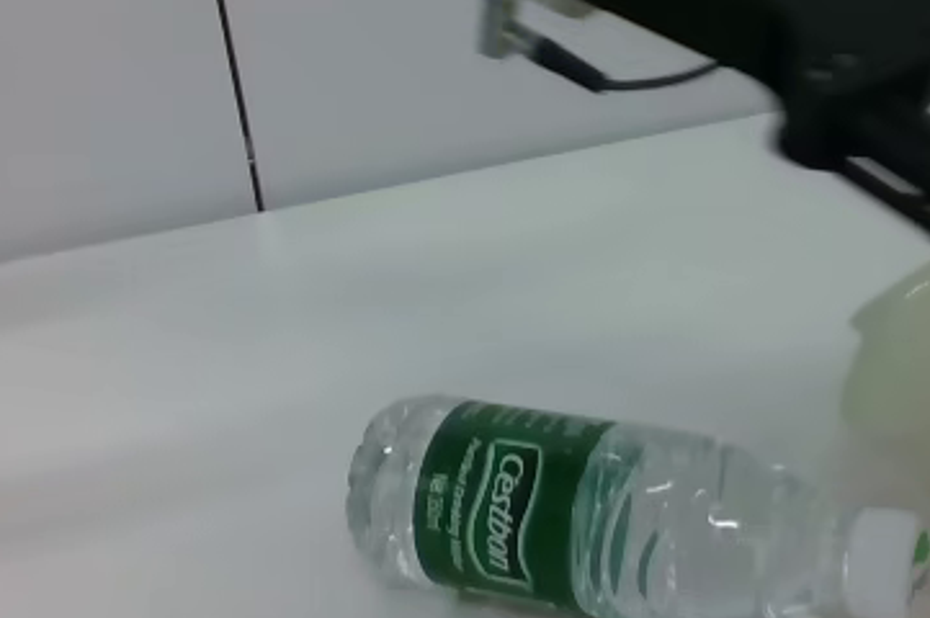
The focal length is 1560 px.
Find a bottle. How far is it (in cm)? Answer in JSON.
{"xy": [645, 529], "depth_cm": 45.7}
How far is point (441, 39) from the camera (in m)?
0.890
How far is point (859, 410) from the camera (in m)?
0.498
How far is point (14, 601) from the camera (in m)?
0.530
